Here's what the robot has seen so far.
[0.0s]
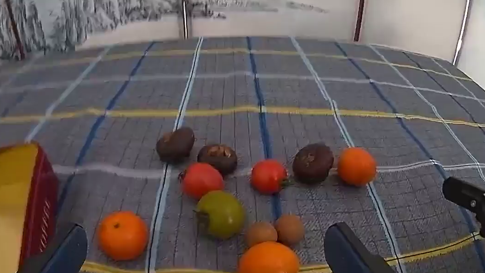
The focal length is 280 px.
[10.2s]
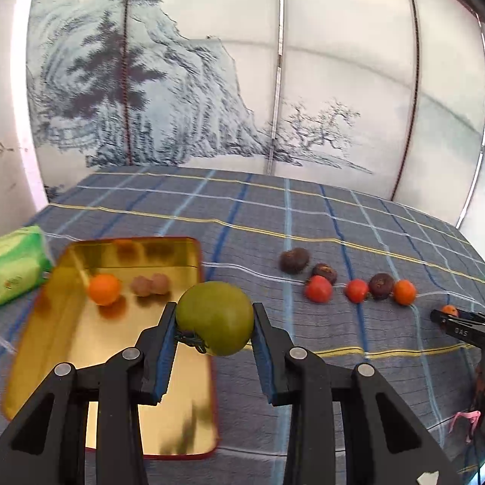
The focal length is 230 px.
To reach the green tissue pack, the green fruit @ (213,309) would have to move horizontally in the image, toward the left.
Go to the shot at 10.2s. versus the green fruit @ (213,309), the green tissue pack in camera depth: farther
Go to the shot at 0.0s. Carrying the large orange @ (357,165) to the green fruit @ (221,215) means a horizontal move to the left in the frame.
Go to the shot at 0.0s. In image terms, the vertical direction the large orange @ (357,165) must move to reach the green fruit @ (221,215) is down.
